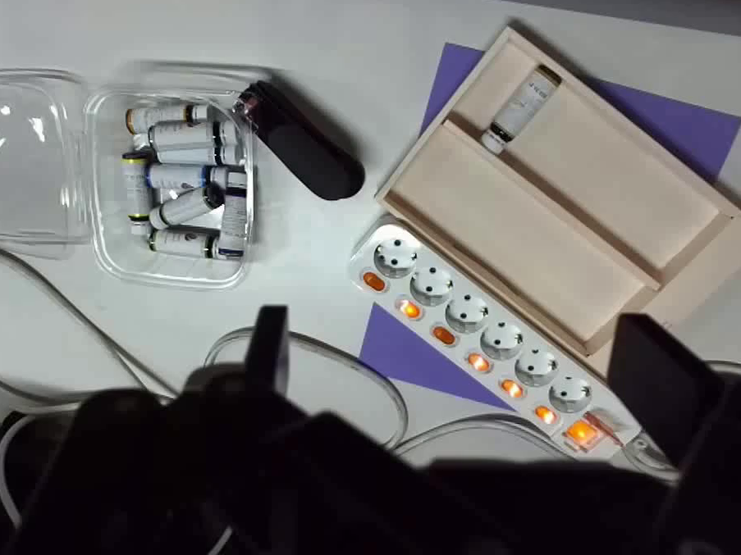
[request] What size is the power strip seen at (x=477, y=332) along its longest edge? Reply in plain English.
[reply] 12.2 inches.
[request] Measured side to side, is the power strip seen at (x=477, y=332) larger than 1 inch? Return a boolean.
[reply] true
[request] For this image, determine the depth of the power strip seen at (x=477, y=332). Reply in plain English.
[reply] 22.0 inches or so.
